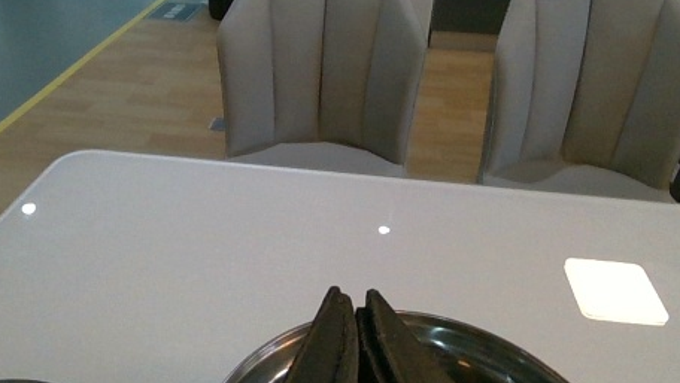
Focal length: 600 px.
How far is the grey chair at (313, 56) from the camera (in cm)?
132.9
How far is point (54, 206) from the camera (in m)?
0.75
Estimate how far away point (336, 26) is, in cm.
135.6
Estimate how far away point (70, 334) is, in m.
0.57
